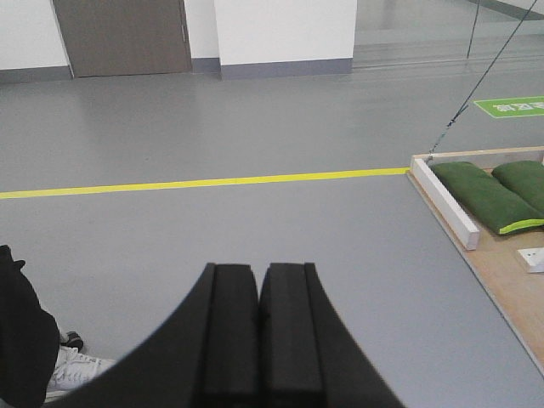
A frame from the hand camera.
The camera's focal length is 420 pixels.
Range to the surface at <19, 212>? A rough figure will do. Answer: 1.8 metres
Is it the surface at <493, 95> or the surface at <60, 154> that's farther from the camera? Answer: the surface at <493, 95>
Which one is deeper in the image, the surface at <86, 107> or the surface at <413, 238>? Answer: the surface at <86, 107>
